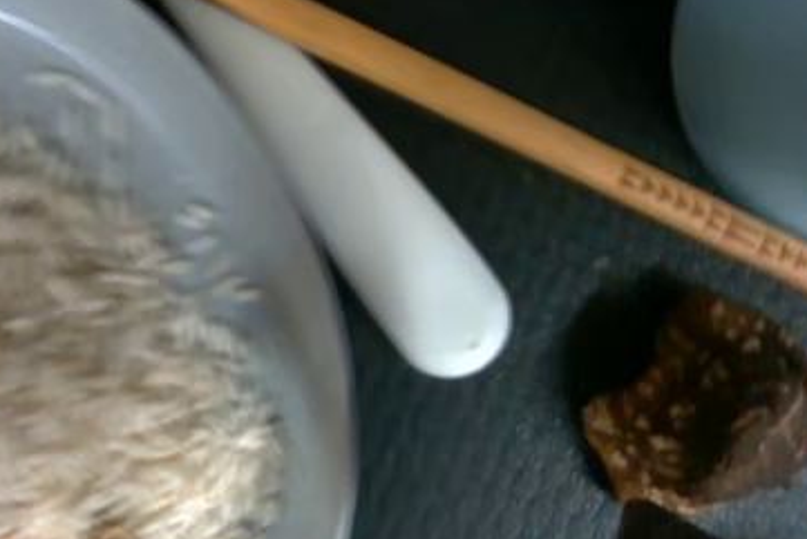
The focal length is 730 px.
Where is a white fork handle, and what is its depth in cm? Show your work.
Position in the image: (407, 260)
Endpoints: (220, 10), (485, 364)
Span in the image = √((485 − 220)² + (364 − 10)²) = 442 px
Physical span ≈ 7.9 cm
Distance = focal length × physical span ÷ span in the image = 730 × 7.9 ÷ 442 = 13.0 cm
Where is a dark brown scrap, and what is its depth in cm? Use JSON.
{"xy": [700, 437], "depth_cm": 12.3}
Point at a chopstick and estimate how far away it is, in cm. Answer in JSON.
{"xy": [343, 41], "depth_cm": 12.2}
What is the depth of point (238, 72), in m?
0.128
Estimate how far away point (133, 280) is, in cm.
13.3
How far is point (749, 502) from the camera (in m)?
0.147
